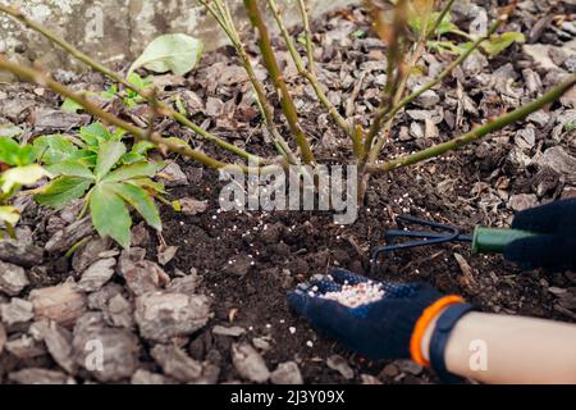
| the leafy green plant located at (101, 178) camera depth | 46.3 inches |
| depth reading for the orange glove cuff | 43.1 inches |
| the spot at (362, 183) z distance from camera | 49.2 inches |
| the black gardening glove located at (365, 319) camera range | 43.6 inches |
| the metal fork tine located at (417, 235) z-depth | 46.8 inches |
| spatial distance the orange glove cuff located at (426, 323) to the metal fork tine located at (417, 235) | 5.2 inches |
